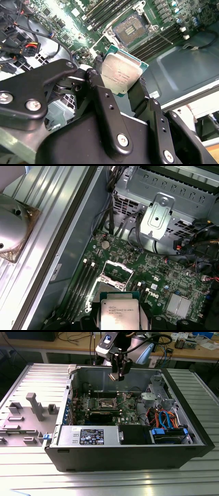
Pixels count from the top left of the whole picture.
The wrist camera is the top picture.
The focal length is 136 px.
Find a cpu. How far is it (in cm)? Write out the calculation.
Location: (121, 75)
Endpoints: (102, 62), (135, 82)
Size in pixels = √((135 − 102)² + (82 − 62)²) = 39 px
Physical size ≈ 4.3 cm
Depth = focal length × physical size ÷ size in pixels = 136 × 4.3 ÷ 39 = 15.0 cm
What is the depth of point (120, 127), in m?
0.07
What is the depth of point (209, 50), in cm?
24.1
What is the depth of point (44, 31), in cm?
29.9
